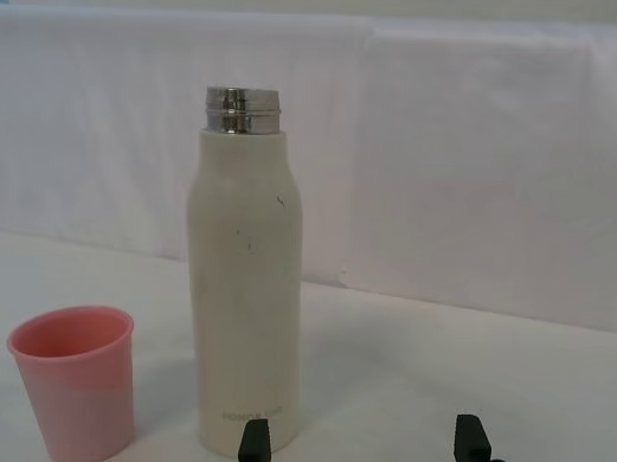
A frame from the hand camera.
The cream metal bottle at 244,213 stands 221 mm high.
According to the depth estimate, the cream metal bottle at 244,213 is 252 mm from the camera.
